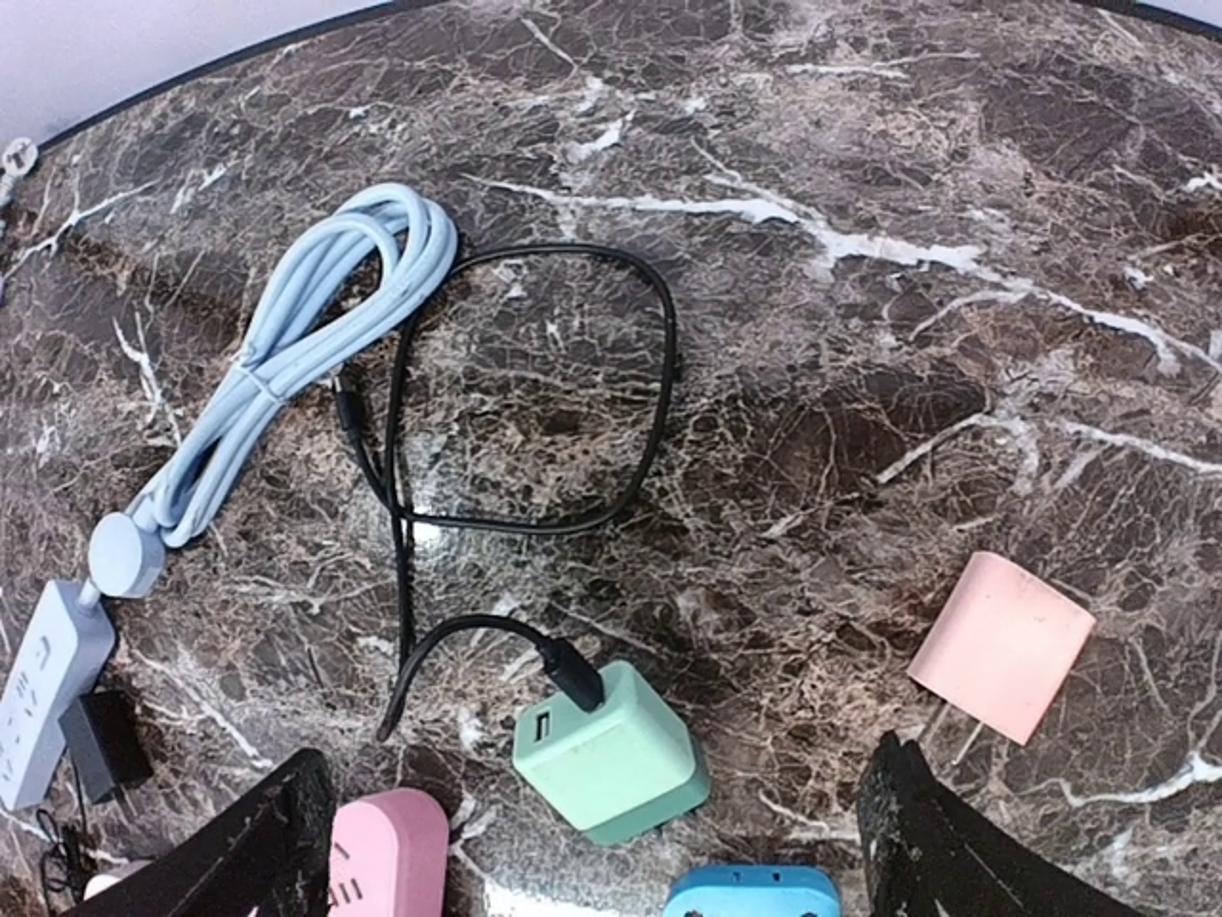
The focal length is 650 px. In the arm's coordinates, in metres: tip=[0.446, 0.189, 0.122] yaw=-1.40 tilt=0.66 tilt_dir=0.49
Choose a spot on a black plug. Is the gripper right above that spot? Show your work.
Black plug: pixel (566, 667)
Going straight down, the gripper lands at: (666, 700)
Error right in the picture: about -0.023 m
Error up in the picture: about 0.011 m
Picture right, in the arm's axes = (cos(yaw), sin(yaw)) = (cos(-1.40), sin(-1.40)) = (0.170, -0.985)
Picture up, in the arm's axes = (-sin(yaw), cos(yaw)) = (0.985, 0.170)
Move = error right * picture right + error up * picture up = -0.023 * (0.170, -0.985) + 0.011 * (0.985, 0.170) = (0.007, 0.025) m
New position = tip + move = (0.446, 0.189) + (0.007, 0.025) = (0.453, 0.214) m
Distance to move = sqrt(0.007^2 + 0.025^2) = 0.026 m
Lined up (within 0.02 m)? 0.026 >= 0.02, so no
